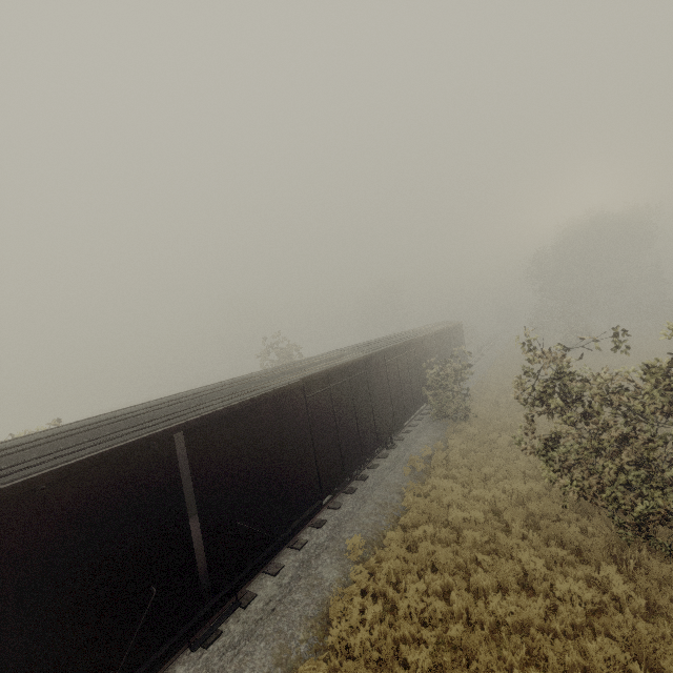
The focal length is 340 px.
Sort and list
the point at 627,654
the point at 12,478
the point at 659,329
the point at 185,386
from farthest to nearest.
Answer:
the point at 185,386 → the point at 659,329 → the point at 627,654 → the point at 12,478

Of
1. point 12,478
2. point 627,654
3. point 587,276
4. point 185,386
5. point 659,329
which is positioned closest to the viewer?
point 12,478

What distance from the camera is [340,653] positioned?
691cm

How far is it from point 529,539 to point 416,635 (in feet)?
14.1

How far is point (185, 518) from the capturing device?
6270 mm

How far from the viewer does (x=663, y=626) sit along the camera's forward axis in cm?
626

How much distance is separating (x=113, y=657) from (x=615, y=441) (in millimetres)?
10858

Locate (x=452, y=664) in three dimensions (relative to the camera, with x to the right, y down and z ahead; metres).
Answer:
(2.07, 5.84, 6.00)

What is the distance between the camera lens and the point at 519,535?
9141 millimetres

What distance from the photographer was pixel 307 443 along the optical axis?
31.4 feet

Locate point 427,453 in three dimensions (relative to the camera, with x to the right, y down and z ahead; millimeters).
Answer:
(3896, 5022, 14414)

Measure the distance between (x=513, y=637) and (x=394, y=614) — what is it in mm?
2452

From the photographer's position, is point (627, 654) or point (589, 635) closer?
point (627, 654)

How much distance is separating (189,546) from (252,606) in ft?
9.58

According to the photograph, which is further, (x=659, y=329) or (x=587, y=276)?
(x=659, y=329)

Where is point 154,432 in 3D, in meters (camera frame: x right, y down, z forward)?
(-3.18, 1.68, 5.86)

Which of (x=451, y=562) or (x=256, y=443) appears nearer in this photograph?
(x=256, y=443)

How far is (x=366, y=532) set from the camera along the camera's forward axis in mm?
10188

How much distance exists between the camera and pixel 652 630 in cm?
599

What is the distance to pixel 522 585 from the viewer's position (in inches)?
315
